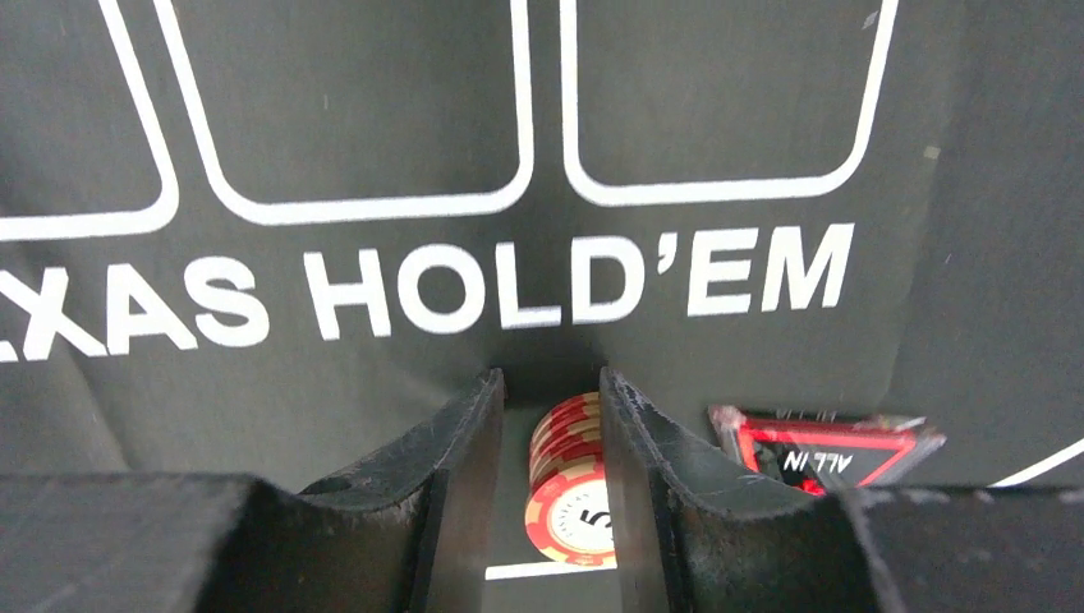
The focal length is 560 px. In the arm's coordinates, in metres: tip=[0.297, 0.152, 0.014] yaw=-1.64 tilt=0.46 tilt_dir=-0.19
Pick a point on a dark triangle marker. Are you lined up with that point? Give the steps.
Dark triangle marker: pixel (825, 452)
Spot straight below the gripper: (544, 399)
Offset right in the picture ≈ 0.083 m
Offset up in the picture ≈ -0.019 m
Picture right, in the arm's axes = (cos(yaw), sin(yaw)) = (cos(-1.64), sin(-1.64)) = (-0.069, -0.998)
Picture up, in the arm's axes = (-sin(yaw), cos(yaw)) = (0.998, -0.069)
Move = offset right × picture right + offset up × picture up = 0.083 × (-0.069, -0.998) + (-0.019) × (0.998, -0.069) = (-0.025, -0.082) m
Target = tip + move = (0.297, 0.152) + (-0.025, -0.082) = (0.272, 0.070) m
Distance to move = √((-0.025)² + (-0.082)²) = 0.086 m
Lined up (within 0.02 m)? 0.086 ≥ 0.02, so no
